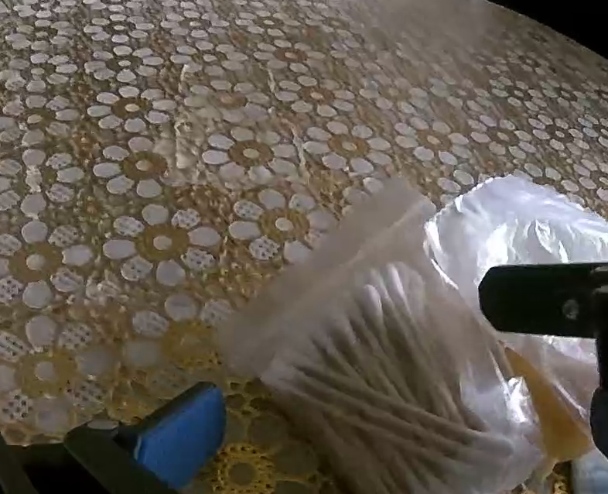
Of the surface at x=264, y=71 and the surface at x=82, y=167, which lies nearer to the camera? The surface at x=82, y=167
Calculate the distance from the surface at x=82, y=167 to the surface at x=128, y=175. About 0.8 inches
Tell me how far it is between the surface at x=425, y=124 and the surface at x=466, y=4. About 9.0 inches
